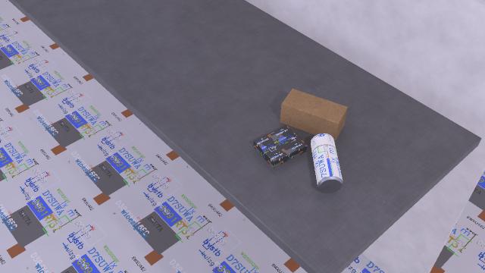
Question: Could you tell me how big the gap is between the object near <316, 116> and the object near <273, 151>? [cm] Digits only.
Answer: 2.2

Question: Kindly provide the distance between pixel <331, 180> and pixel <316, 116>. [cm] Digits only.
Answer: 18.0

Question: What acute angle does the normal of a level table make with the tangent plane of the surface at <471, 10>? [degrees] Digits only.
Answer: 0

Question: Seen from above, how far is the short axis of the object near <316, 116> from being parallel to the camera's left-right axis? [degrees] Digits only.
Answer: 63

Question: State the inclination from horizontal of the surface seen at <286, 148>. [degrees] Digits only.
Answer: 0

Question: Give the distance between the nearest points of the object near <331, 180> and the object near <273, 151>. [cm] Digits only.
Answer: 0.8

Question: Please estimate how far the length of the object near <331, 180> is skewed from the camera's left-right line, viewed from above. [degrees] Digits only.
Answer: 89

